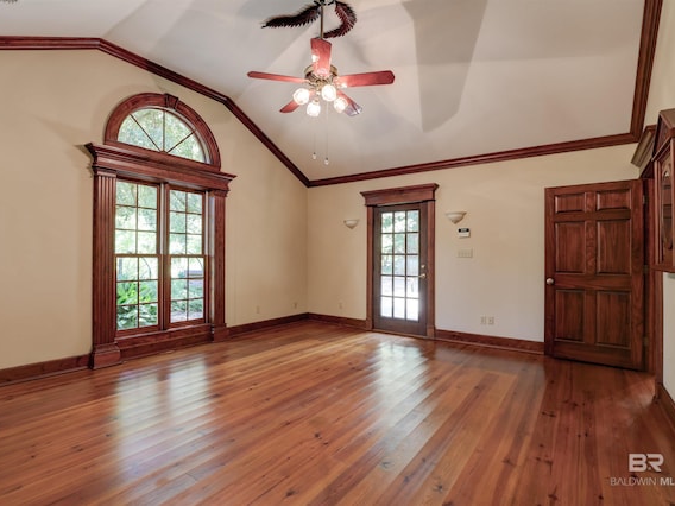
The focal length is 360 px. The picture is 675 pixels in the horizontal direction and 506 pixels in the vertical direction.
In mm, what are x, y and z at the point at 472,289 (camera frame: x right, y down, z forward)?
(1885, 509, 5044)

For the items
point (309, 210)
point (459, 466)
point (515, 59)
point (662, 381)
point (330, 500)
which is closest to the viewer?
point (330, 500)

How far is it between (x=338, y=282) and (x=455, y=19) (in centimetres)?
421

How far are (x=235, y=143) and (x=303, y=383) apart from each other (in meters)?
3.75

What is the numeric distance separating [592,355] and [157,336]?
5.21 meters

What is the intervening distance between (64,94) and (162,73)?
3.94ft

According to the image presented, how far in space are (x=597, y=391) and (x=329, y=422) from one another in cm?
254

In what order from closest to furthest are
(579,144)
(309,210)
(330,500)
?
(330,500) → (579,144) → (309,210)

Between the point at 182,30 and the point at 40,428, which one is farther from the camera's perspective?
the point at 182,30

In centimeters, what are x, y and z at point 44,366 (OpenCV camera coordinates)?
(-293, 113, 346)

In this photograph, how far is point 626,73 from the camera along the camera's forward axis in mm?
3555

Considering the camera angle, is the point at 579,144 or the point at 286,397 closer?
the point at 286,397

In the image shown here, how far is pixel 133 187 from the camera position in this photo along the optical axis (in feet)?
14.0

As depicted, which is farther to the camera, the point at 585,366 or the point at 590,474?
the point at 585,366

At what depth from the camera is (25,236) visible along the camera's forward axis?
3.34 metres

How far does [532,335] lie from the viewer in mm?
4596

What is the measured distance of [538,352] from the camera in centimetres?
454

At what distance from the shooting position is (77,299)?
12.2ft

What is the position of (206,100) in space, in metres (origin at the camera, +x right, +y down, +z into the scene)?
(-1.87, -2.17, 4.99)

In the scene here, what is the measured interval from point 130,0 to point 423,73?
297 cm

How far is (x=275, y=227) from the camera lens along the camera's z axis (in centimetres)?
608

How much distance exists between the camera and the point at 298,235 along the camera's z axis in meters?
6.60

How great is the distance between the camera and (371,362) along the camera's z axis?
4.11 metres
